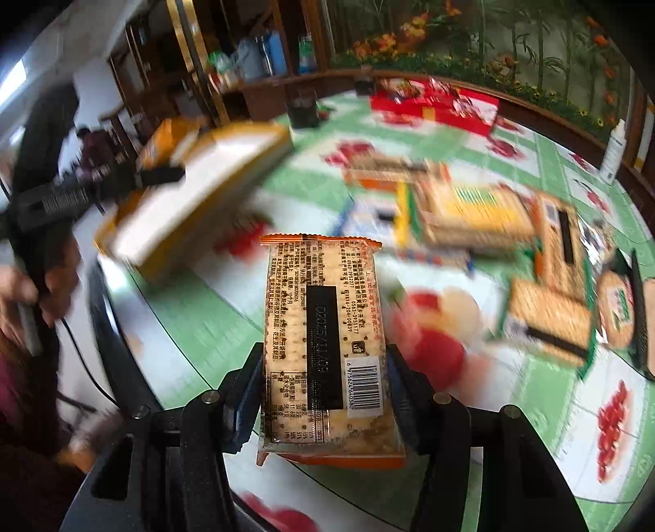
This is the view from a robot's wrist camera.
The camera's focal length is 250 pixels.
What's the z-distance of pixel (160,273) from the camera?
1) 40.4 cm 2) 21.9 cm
2
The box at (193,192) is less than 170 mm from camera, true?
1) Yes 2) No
2
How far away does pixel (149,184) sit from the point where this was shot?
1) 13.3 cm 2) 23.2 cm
1
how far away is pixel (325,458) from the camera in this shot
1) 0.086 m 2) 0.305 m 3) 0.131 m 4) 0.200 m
1
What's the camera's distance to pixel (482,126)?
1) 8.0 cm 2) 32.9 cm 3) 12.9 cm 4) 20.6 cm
2
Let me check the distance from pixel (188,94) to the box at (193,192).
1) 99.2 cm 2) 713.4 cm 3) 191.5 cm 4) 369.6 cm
4
